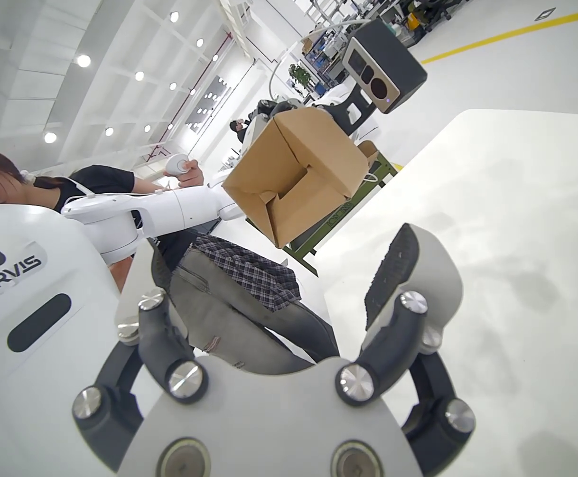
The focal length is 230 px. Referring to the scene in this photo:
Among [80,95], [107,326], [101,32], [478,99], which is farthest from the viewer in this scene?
[80,95]

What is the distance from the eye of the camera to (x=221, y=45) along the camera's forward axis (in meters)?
4.990

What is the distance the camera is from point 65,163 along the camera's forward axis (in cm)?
386.9

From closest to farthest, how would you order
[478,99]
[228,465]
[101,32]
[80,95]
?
[228,465]
[478,99]
[101,32]
[80,95]

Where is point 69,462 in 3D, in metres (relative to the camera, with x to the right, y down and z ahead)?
(-0.208, 0.215, 0.186)

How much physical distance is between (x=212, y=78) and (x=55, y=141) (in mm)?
3548

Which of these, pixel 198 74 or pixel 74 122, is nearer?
pixel 74 122

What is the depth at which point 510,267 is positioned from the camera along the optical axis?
0.318 meters

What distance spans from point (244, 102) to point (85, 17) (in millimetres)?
3169

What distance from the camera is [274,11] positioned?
4.073 m

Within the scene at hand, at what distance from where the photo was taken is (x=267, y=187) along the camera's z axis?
20.2 cm

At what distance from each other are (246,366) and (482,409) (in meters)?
0.628

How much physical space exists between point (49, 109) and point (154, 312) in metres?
5.216

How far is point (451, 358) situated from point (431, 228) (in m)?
0.251

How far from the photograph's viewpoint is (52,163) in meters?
3.673

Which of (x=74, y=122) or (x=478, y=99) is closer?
(x=478, y=99)

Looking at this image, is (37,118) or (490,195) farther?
(37,118)

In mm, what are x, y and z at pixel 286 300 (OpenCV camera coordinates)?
(-17, 230, 848)

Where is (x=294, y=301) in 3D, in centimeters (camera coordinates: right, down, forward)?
(1.1, 23.7, 86.8)

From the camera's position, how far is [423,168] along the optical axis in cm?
59.5

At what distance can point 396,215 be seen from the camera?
58.0cm

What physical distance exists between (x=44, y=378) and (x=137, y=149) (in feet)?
21.772

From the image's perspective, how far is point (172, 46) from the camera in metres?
4.170
